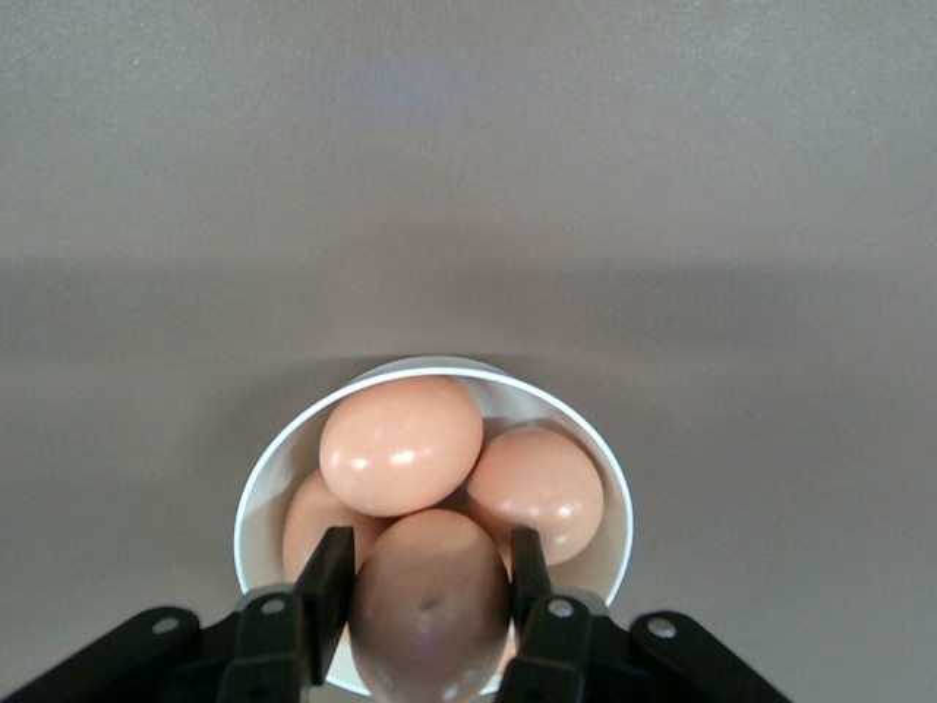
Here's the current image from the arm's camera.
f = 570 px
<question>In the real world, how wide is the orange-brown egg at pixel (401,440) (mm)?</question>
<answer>Approx. 48 mm</answer>
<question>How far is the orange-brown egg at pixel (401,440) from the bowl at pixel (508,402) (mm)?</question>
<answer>Approx. 48 mm</answer>
